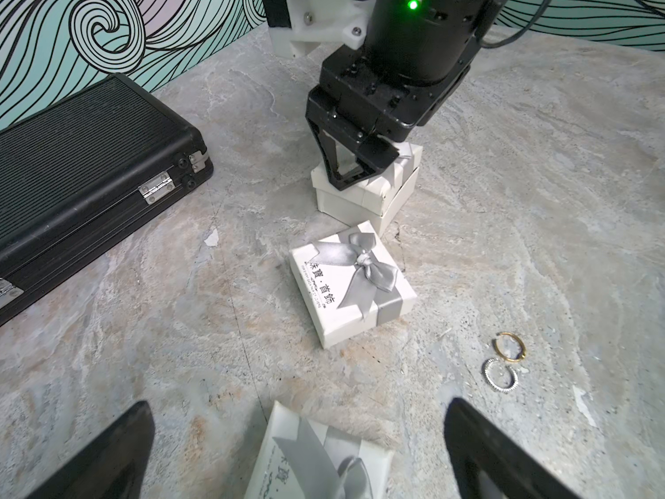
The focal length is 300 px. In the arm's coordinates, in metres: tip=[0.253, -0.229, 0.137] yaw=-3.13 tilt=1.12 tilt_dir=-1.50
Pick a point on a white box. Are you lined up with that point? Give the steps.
White box: at (309, 451)
Going straight down, the gripper lands at: (321, 438)
Error right in the picture ≈ -0.008 m
Error up in the picture ≈ -0.006 m
Picture right, in the arm's axes = (cos(yaw), sin(yaw)) = (cos(-3.13), sin(-3.13)) = (-1.000, -0.012)
Picture up, in the arm's axes = (-sin(yaw), cos(yaw)) = (0.012, -1.000)
Move = error right · picture right + error up · picture up = -0.008 · (-1.000, -0.012) + (-0.006) · (0.012, -1.000) = (0.008, 0.006) m
Goal = tip + move = (0.253, -0.229) + (0.008, 0.006) = (0.261, -0.223) m
Length of the move = √(0.008² + 0.006²) = 0.010 m
Lined up (within 0.02 m)? 0.010 < 0.02, so yes
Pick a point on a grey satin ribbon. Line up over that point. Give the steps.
Grey satin ribbon: at (329, 470)
Going straight down, the gripper lands at: (321, 438)
Error right in the picture ≈ 0.003 m
Error up in the picture ≈ -0.014 m
Picture right, in the arm's axes = (cos(yaw), sin(yaw)) = (cos(-3.13), sin(-3.13)) = (-1.000, -0.012)
Picture up, in the arm's axes = (-sin(yaw), cos(yaw)) = (0.012, -1.000)
Move = error right · picture right + error up · picture up = 0.003 · (-1.000, -0.012) + (-0.014) · (0.012, -1.000) = (-0.003, 0.014) m
Goal = tip + move = (0.253, -0.229) + (-0.003, 0.014) = (0.250, -0.215) m
Length of the move = √((-0.003)² + 0.014²) = 0.014 m
Lined up already (within 0.02 m)? 0.014 < 0.02, so yes
